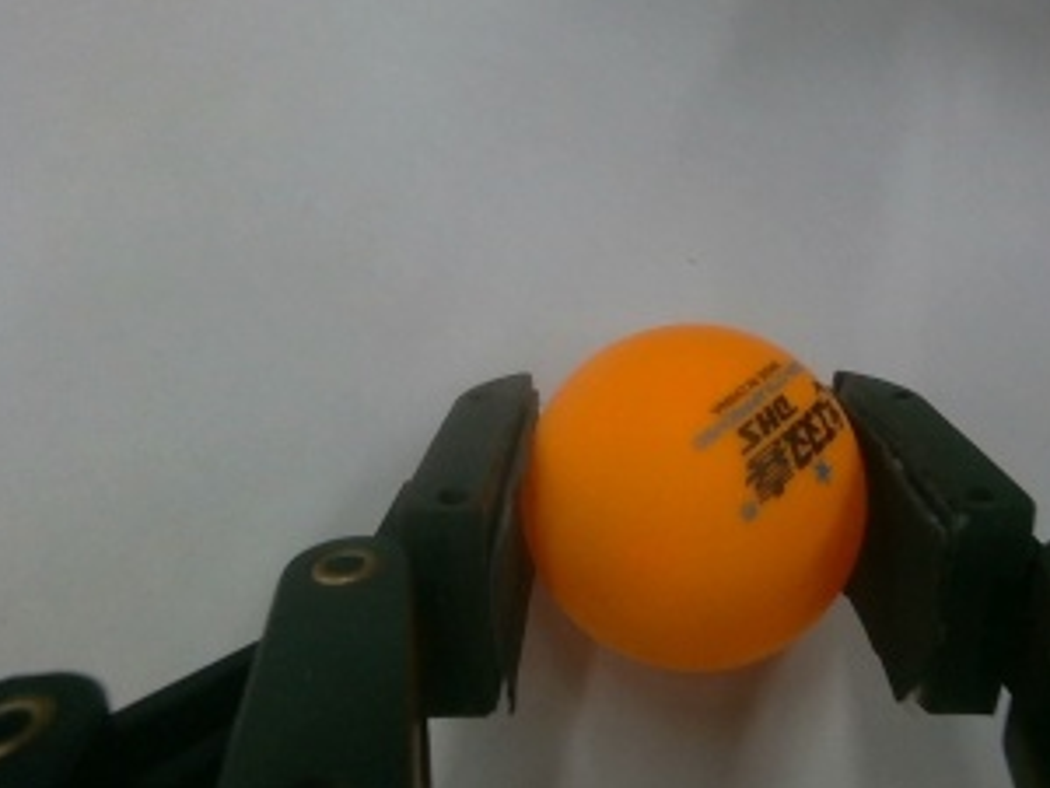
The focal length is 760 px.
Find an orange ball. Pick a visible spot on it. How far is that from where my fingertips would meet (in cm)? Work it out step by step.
Where the fingertips would meet: pixel (674, 439), depth: about 11.4 cm
Orange ball: pixel (694, 492), depth: about 6.4 cm
Forward = object depth - fingertip depth = 6.4 - 11.4 = -5.0 cm
Right of the fingertips: about -0.2 cm
Down from the fingertips: about 0.1 cm
Straight-line distance = sqrt(forward^2 + right^2 + down^2) = sqrt((-5.0)^2 + (-0.2)^2 + 0.1^2) = 5.0 cm
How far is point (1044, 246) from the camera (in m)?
0.156
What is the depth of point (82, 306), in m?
0.125
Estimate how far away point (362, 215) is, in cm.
14.1
